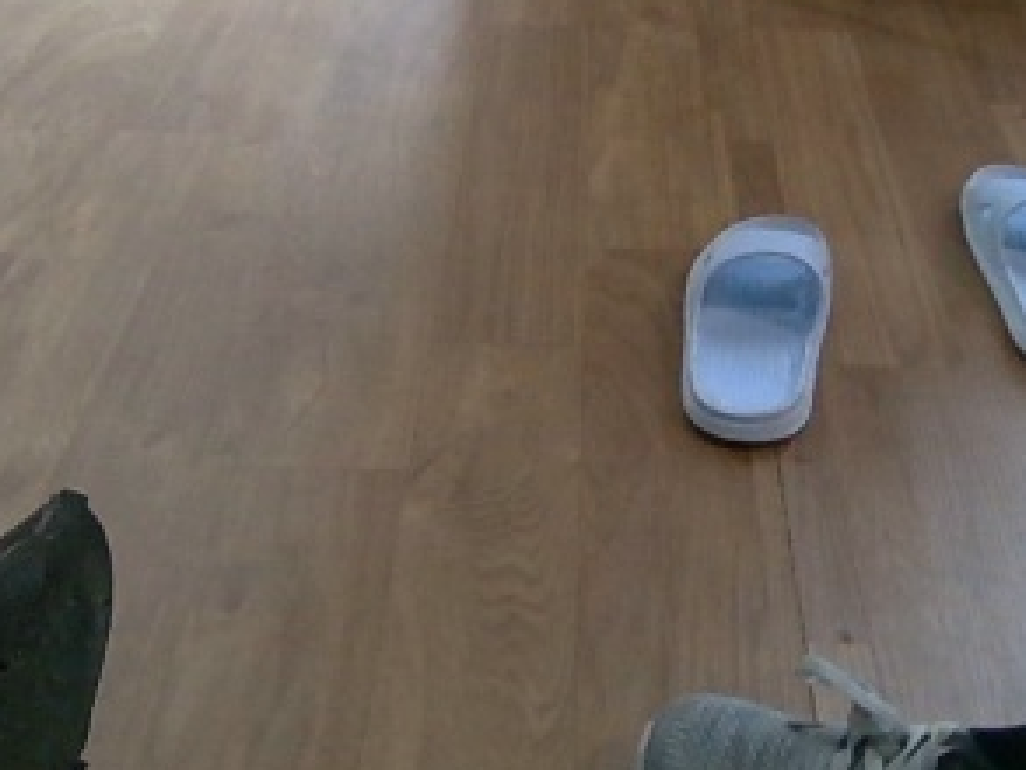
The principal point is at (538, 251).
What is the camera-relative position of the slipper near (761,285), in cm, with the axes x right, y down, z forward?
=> (15.3, 2.3, 95.8)
